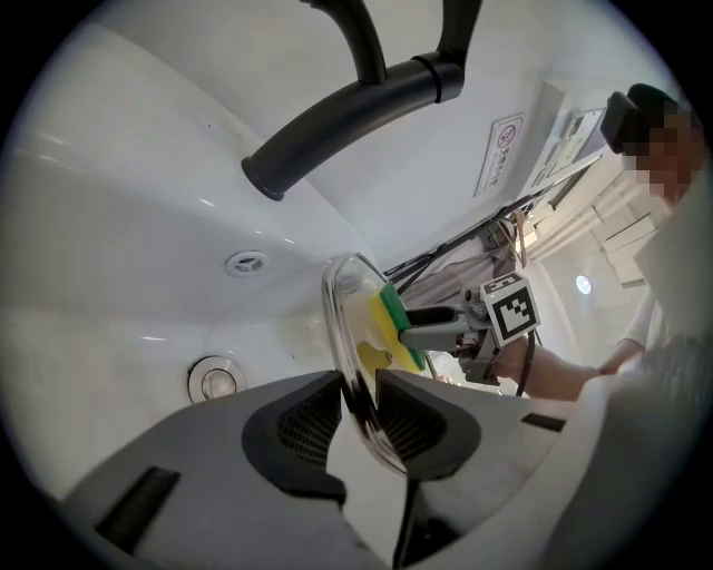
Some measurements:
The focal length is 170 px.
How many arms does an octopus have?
An octopus has eight arms.
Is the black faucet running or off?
Off, no water flowing
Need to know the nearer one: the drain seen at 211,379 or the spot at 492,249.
The drain seen at 211,379.
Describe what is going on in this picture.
Over a white sink with a black faucet, a gripper holds a clear glass-like dish while a second gripper presses a yellow and green sponge against it.
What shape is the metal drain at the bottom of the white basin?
Round
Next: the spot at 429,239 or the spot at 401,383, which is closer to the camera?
The spot at 401,383.
